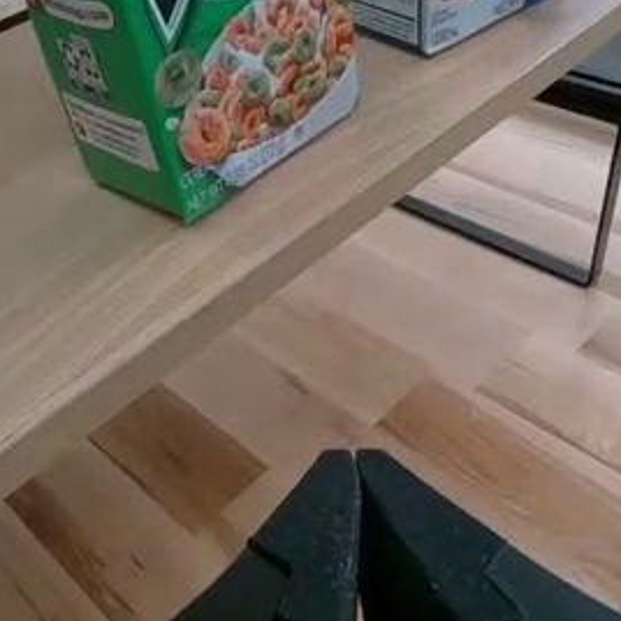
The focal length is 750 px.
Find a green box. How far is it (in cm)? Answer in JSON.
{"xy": [191, 24], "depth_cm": 17.7}
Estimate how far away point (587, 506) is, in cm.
28.8
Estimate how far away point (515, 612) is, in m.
0.061
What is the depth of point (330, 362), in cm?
35.8
